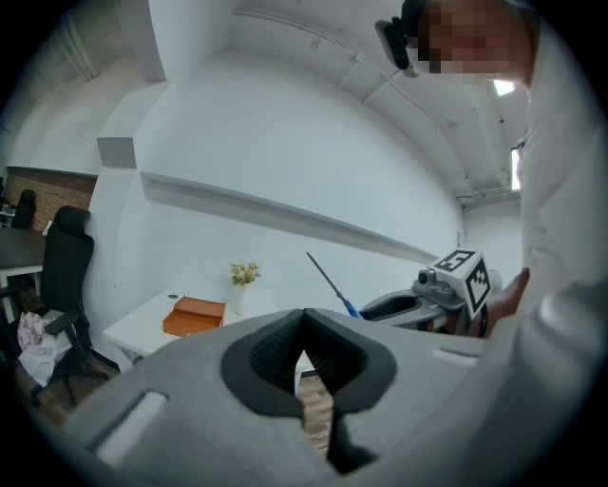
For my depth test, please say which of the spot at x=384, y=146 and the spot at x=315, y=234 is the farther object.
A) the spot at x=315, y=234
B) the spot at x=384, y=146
B)

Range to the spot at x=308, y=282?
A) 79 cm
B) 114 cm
B)

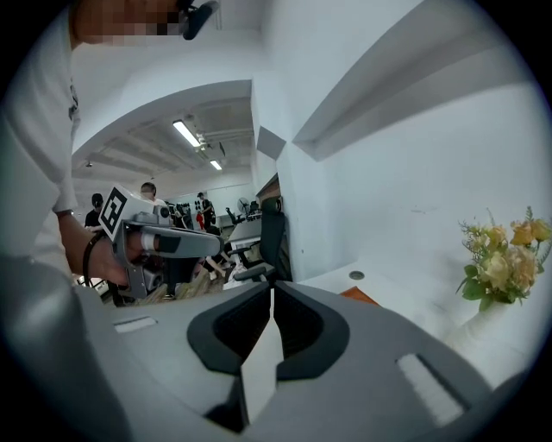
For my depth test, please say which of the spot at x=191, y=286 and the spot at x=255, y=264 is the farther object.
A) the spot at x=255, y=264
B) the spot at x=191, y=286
B)

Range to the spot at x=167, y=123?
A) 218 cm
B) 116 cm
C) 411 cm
A)

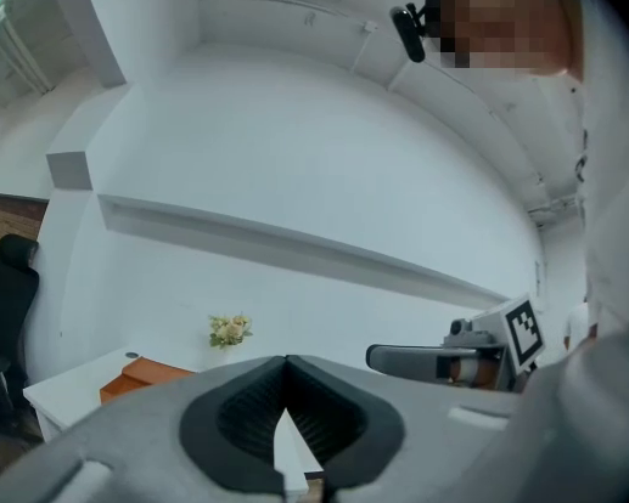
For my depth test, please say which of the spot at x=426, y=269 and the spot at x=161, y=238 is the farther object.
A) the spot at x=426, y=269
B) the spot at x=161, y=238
A)

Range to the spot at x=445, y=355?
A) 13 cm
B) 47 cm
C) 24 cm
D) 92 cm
A)

